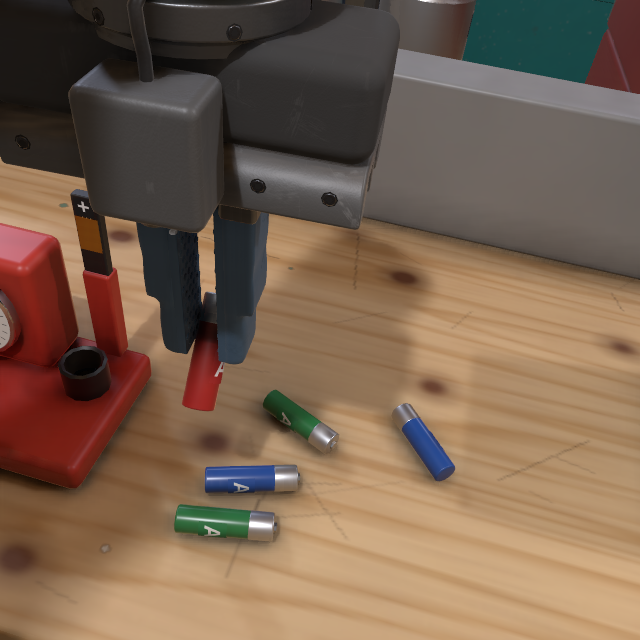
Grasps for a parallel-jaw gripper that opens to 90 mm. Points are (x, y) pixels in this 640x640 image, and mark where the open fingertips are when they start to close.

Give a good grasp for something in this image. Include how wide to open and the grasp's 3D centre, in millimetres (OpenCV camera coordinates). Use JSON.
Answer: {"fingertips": [[151, 526], [300, 529]], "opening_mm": 75, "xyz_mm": [-47, 105, 311]}

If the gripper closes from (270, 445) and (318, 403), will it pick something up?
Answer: Yes

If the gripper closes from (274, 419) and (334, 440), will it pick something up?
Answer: No

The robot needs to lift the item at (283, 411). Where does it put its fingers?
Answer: [[278, 444], [318, 409]]

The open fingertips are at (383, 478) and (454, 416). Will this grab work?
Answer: Yes

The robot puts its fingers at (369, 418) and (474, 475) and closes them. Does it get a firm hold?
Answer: No

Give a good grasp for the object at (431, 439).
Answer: [[394, 455], [444, 435]]

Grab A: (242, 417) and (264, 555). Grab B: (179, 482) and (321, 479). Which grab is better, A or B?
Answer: B

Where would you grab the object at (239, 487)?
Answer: [[175, 475], [328, 488]]

